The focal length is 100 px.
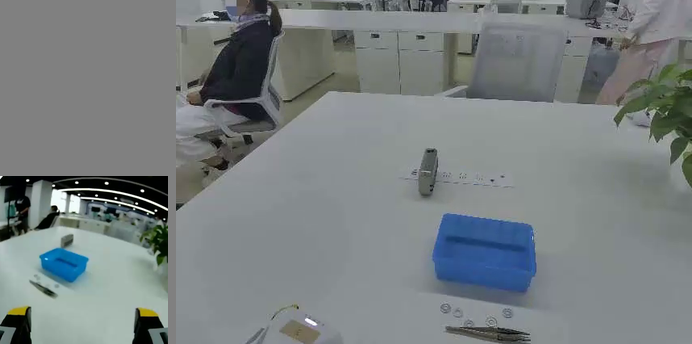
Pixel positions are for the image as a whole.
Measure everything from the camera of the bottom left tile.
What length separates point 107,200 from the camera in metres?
4.494

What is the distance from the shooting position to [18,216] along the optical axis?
1.716 meters

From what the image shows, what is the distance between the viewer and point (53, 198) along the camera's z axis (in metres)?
4.052

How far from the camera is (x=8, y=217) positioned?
1.227 meters

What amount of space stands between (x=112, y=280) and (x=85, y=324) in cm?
21.9

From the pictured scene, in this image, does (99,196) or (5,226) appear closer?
(5,226)

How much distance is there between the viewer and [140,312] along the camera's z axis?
80 mm

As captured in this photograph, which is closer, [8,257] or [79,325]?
[79,325]

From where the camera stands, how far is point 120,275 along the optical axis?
16.15 inches

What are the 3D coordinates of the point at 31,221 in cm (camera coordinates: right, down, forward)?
(-223.0, -165.8, 342.5)

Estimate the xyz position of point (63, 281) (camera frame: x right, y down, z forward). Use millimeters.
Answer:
(-71, 76, 324)

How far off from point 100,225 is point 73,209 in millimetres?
3524

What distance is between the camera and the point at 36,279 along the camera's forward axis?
0.306 meters

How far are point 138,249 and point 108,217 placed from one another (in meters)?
4.596

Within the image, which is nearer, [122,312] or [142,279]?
[122,312]

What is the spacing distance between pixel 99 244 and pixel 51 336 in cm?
67.4

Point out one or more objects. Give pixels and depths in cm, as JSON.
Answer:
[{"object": "tweezers", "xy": [43, 288], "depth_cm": 27.9}, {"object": "container", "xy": [64, 263], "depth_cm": 42.1}]

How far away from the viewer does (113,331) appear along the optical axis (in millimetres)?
181
